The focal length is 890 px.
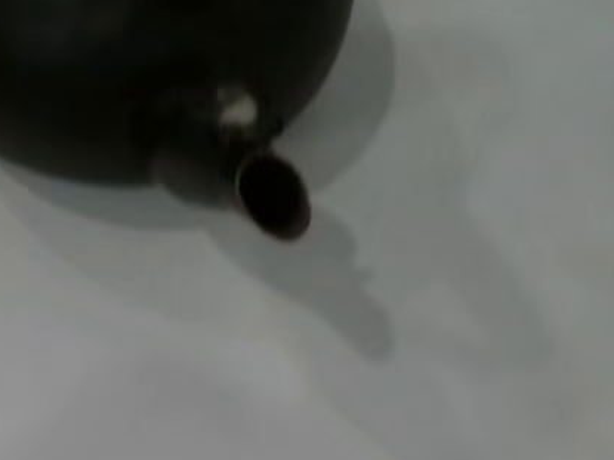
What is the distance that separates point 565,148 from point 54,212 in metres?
0.157

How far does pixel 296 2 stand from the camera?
0.218m

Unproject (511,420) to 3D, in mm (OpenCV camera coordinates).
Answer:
(56, 52, 243)

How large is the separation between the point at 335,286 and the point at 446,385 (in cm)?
4.1

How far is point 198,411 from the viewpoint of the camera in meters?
0.234

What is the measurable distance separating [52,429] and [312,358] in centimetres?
7.0

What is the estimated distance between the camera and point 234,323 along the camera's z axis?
246mm

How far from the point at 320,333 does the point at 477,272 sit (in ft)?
0.167

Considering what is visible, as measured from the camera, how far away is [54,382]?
9.16 inches

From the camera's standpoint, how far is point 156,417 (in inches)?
9.12

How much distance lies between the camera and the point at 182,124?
7.86 inches

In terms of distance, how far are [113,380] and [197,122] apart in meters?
0.079

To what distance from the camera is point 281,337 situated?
9.67 inches

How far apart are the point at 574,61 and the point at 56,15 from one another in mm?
176

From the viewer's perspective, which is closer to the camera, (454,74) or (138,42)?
(138,42)

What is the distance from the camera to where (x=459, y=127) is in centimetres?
28.3

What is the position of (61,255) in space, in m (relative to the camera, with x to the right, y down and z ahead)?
(-0.068, 0.007, 0.249)

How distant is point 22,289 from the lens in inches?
9.57

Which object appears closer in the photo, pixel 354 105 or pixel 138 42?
pixel 138 42

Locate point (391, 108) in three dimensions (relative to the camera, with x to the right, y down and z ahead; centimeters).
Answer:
(2.7, -3.8, 28.3)
